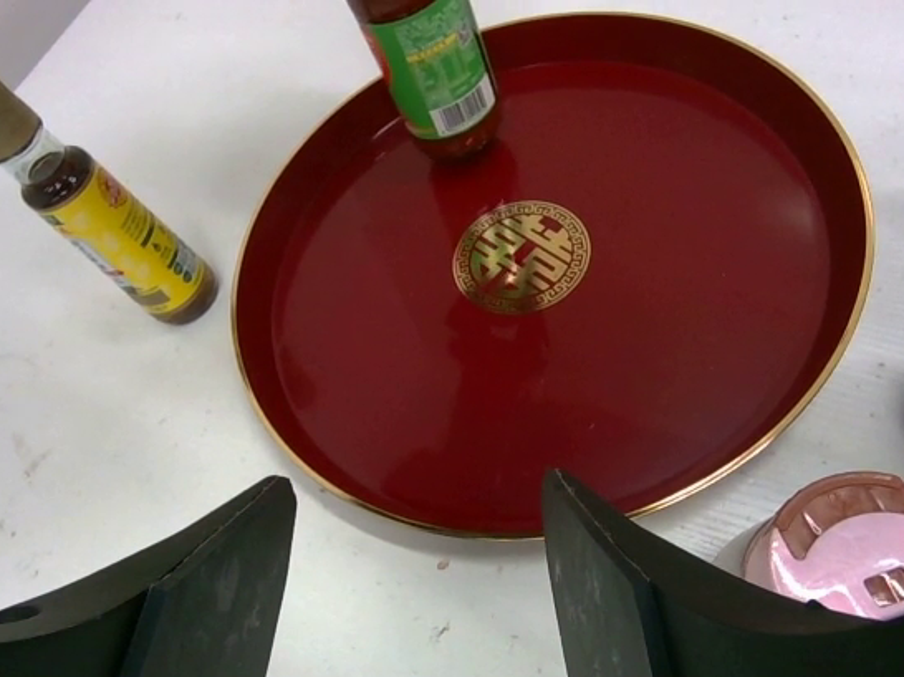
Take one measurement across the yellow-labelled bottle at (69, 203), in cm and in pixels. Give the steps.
True span ≈ 3.5 cm
Opposite edges: (51, 224), (102, 169)
Apparent span = √((102 - 51)² + (224 - 169)²) = 75 px
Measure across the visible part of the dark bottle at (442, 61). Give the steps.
True span ≈ 4.8 cm
Opposite edges: (389, 87), (482, 43)
Apparent span = √((482 - 389)² + (87 - 43)²) = 103 px
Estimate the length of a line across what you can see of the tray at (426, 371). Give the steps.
True span ≈ 29.4 cm
Opposite edges: (235, 341), (869, 206)
Apparent span = √((869 - 235)² + (341 - 206)²) = 648 px
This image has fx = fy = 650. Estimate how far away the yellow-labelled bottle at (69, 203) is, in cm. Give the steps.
Distance from the camera = focal length × true span / apparent span = 650 × 3.5 / 75 = 30.3 cm
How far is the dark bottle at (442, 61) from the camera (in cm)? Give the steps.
Distance from the camera = focal length × true span / apparent span = 650 × 4.8 / 103 = 30.3 cm
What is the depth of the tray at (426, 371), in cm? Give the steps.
Distance from the camera = focal length × true span / apparent span = 650 × 29.4 / 648 = 29.5 cm
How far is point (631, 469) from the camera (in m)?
0.269
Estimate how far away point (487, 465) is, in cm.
28.8
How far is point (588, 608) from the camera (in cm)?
10.6
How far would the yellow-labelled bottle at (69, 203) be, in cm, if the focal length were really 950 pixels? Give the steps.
Distance from the camera = focal length × true span / apparent span = 950 × 3.5 / 75 = 44.3 cm
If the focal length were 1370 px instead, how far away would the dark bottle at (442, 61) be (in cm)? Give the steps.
Distance from the camera = focal length × true span / apparent span = 1370 × 4.8 / 103 = 63.8 cm
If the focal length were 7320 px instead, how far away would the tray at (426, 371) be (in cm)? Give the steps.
Distance from the camera = focal length × true span / apparent span = 7320 × 29.4 / 648 = 332.1 cm
